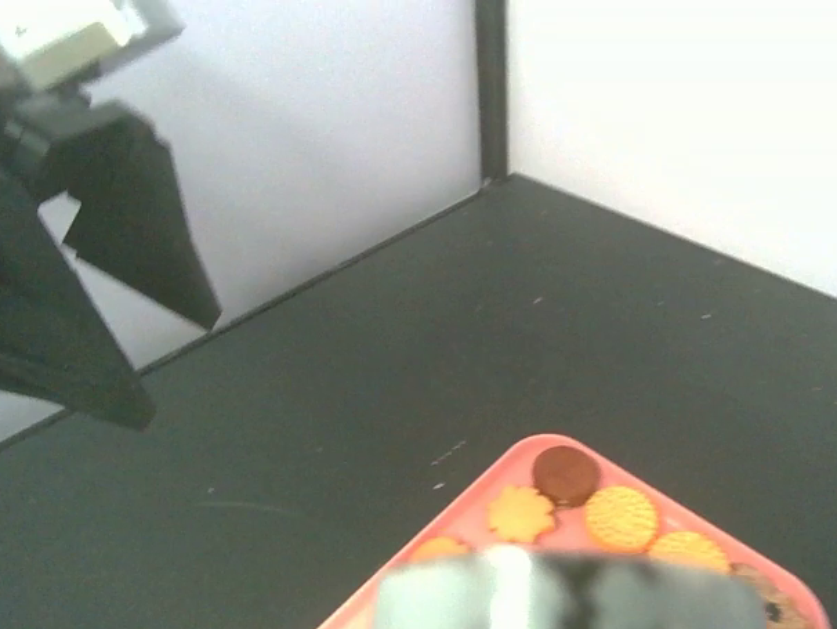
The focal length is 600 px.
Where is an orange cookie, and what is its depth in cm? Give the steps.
Position in the image: (620, 517)
Endpoints: (584, 519), (658, 519)
Size in pixels = 658 - 584 = 74 px
Physical size ~ 4.6 cm
Distance from the camera = focal length * physical size / size in pixels = 600 * 4.6 / 74 = 37.3 cm
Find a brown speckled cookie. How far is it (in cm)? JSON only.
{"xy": [787, 628], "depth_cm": 32.8}
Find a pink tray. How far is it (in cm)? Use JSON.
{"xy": [507, 473], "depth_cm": 42.1}
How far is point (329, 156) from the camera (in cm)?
63.5
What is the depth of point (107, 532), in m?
0.40
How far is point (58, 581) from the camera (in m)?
0.37
